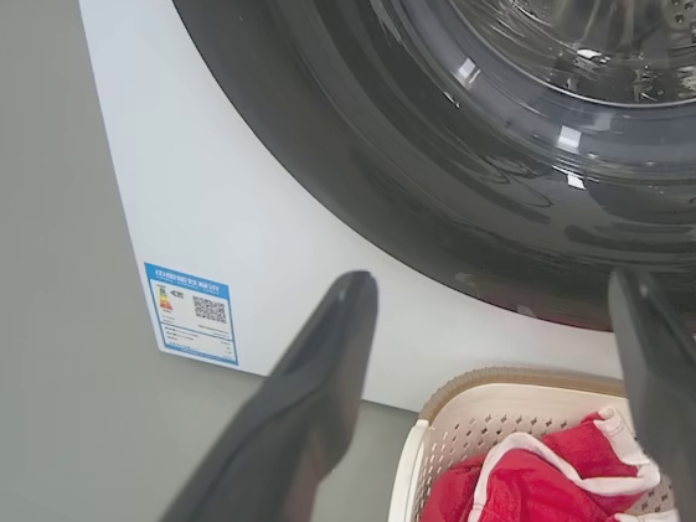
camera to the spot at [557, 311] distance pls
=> Approx. 396 mm.
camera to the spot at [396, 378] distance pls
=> Approx. 546 mm.
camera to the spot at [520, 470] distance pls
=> Approx. 446 mm.
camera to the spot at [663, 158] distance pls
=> Approx. 341 mm.
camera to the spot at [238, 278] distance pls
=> Approx. 521 mm.
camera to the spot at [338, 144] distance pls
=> Approx. 357 mm.
